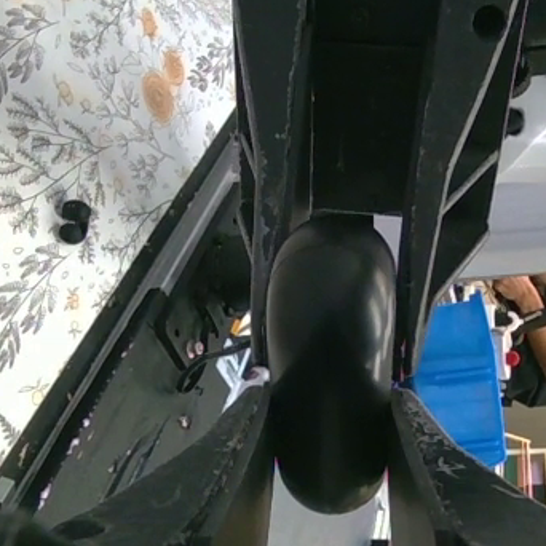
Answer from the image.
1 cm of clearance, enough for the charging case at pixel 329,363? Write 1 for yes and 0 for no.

0

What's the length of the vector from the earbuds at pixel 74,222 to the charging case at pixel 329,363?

34.0 cm.

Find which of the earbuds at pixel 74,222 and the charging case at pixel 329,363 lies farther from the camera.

The earbuds.

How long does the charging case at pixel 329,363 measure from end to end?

5.8 cm.

